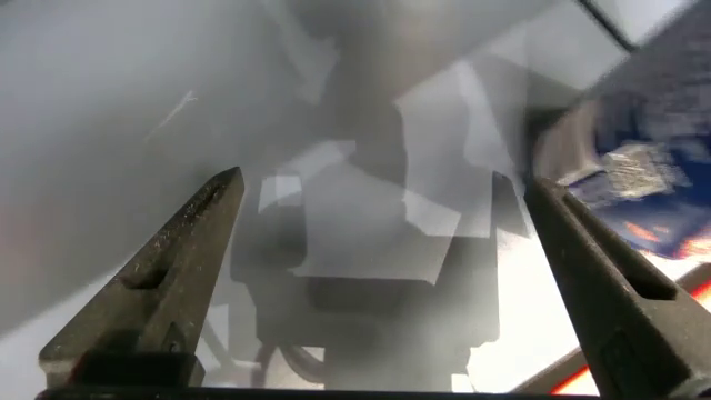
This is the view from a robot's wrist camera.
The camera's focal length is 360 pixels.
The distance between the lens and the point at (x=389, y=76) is 17 cm.
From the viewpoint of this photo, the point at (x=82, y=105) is 17 cm away.
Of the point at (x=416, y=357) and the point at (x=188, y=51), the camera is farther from the point at (x=188, y=51).
